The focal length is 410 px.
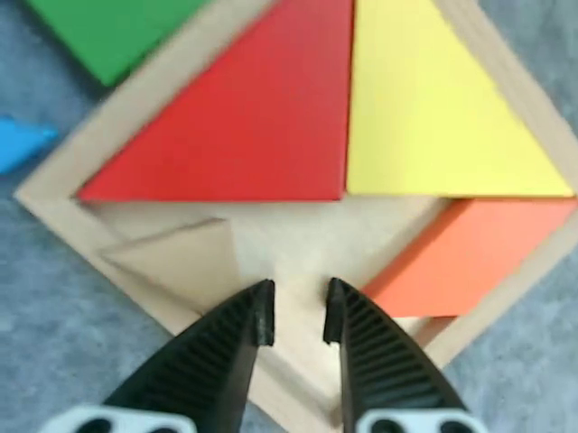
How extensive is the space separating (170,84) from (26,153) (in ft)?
0.131

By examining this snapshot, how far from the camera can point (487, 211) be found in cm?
12.0

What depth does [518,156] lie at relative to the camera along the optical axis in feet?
0.381

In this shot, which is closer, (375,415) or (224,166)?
(375,415)

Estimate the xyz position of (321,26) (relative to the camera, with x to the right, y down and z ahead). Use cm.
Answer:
(0.6, -4.8, 10.3)

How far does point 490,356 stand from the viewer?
0.140 m

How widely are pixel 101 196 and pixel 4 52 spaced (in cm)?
4.5

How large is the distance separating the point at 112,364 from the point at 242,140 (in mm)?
79

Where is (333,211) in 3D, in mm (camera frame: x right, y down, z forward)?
(10, -2, 122)

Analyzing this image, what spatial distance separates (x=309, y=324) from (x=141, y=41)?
0.300 feet

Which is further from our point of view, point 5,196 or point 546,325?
point 546,325

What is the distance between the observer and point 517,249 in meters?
0.123

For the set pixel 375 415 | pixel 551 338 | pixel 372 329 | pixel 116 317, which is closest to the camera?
pixel 375 415

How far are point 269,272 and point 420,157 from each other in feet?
0.180

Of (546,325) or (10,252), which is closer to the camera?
(10,252)

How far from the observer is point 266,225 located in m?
0.120

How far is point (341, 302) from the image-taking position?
0.107 m

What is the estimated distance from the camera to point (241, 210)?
11.8cm

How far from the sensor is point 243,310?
0.349 feet

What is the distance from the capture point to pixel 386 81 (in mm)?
108

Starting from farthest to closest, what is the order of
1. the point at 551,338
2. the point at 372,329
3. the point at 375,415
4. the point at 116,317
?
the point at 551,338 → the point at 116,317 → the point at 372,329 → the point at 375,415

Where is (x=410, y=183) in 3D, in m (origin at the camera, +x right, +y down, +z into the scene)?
(0.031, -0.009, 0.114)

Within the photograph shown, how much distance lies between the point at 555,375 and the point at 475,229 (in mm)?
70
